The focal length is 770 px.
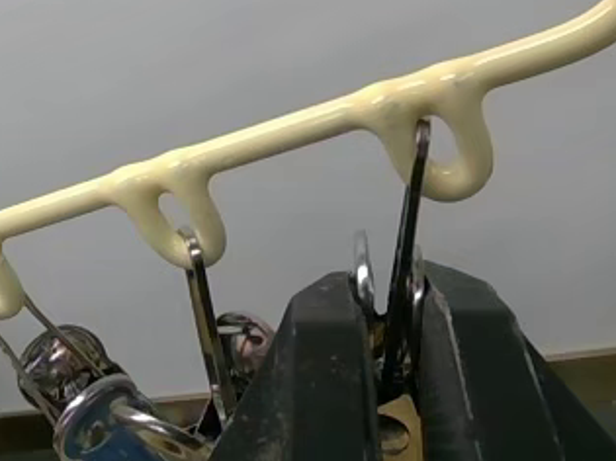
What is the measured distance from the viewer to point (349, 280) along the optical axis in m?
0.09

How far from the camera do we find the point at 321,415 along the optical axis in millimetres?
70

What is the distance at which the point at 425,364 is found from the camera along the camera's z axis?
0.09 m

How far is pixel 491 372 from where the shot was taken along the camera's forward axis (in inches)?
2.87

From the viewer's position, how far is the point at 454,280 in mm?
89

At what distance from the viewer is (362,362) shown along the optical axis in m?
0.08

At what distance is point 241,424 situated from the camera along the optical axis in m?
0.07
